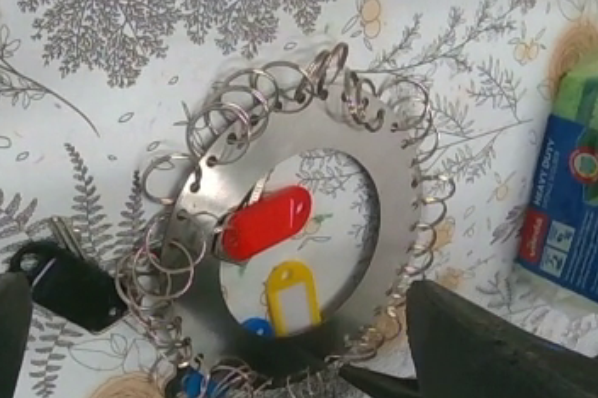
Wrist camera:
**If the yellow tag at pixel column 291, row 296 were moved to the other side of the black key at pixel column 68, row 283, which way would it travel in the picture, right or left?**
Left

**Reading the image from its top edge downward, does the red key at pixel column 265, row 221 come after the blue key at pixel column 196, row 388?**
No

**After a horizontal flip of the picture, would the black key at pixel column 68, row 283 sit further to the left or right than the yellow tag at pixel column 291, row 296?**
Right

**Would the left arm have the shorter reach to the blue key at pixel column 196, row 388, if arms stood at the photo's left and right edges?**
Yes

